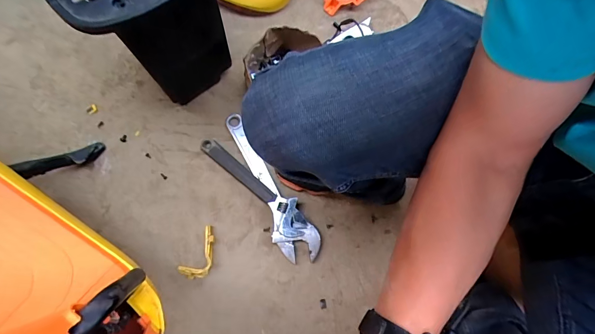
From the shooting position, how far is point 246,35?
789mm

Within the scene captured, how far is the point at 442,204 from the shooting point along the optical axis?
279 millimetres

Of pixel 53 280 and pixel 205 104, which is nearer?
pixel 53 280

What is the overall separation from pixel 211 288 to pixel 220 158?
0.887 feet

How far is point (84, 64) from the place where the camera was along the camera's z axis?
778 millimetres

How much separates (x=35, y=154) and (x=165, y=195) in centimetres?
30.8

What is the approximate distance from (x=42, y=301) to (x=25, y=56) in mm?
664

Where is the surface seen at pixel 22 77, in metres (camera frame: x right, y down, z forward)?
(-0.648, -0.210, 0.760)

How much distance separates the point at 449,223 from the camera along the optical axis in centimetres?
27.8

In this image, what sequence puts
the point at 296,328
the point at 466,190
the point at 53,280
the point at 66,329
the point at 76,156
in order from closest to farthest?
the point at 66,329, the point at 466,190, the point at 53,280, the point at 296,328, the point at 76,156

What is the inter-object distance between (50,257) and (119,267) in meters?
0.094

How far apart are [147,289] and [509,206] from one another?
42.5 cm

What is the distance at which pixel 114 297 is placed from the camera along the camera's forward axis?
0.885 feet

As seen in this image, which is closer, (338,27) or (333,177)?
(333,177)

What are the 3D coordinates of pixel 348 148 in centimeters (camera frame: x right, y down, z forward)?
(4.1, -1.5, 25.7)

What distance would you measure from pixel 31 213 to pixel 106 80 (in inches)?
16.97

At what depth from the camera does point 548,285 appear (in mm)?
347

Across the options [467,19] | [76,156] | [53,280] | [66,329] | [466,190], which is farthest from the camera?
[76,156]

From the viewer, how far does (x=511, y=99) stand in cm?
23.6

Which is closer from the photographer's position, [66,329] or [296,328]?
[66,329]

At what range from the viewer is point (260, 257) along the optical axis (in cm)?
66.9

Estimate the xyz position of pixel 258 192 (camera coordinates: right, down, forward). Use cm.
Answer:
(-8.2, 5.3, 67.5)

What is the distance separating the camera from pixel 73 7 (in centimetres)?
40.6
